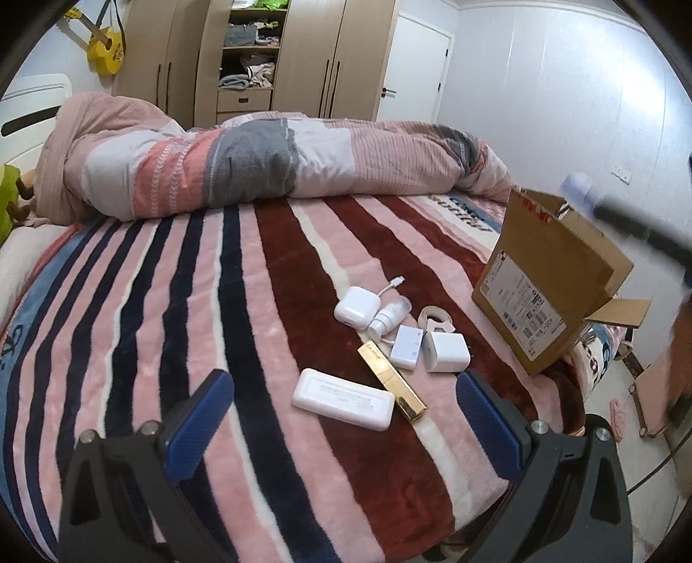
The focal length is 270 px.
In terms of distance from the camera, by what margin does the white charger cube seen at (446, 352) exceed the white power bank seen at (344, 399)?
A. 4.4cm B. 3.0cm

A

I need to know if the tape roll seen at (437, 317) is closer than 60cm to the camera.
A. Yes B. No

A

What's the z-distance of the gold bar-shaped case seen at (392, 375) from the camera?
A. 24.2cm B. 13.2cm

A

